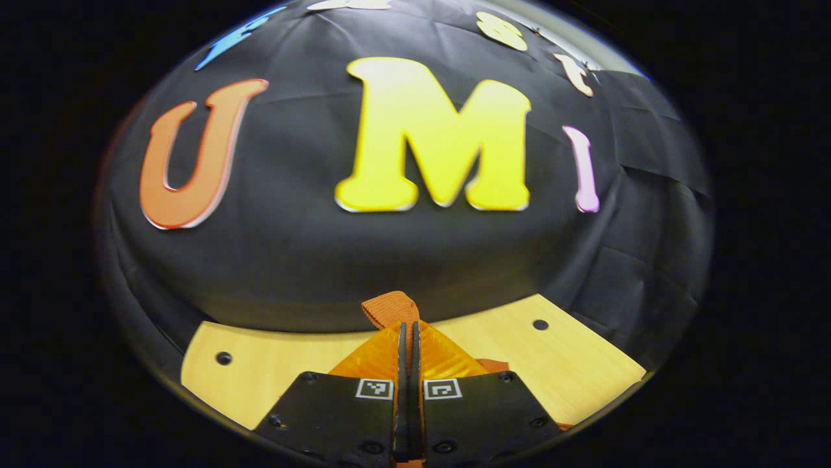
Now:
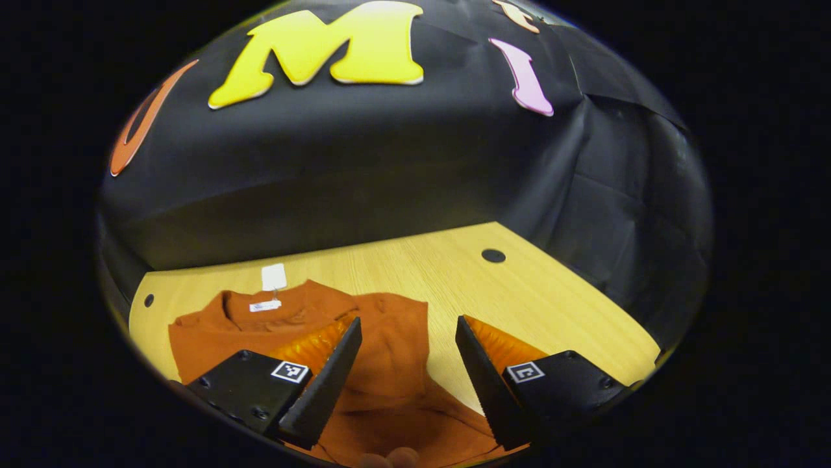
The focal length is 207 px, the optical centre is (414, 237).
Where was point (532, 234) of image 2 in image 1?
[562, 299]
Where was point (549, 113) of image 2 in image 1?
[596, 208]
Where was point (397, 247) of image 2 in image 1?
[475, 321]
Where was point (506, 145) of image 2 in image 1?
[561, 242]
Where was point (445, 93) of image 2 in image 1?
[537, 214]
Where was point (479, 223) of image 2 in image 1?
[527, 297]
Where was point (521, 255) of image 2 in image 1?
[559, 323]
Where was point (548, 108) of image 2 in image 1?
[595, 204]
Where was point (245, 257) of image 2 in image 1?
[343, 328]
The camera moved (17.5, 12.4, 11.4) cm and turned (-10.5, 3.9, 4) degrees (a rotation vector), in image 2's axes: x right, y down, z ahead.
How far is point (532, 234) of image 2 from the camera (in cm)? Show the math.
Same point in image 1: (562, 299)
Lens distortion: too large to triangulate
Depth by eye ≈ 58.9 cm
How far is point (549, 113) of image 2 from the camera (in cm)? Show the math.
Same point in image 1: (596, 208)
Lens distortion: too large to triangulate
Depth by eye ≈ 34.1 cm
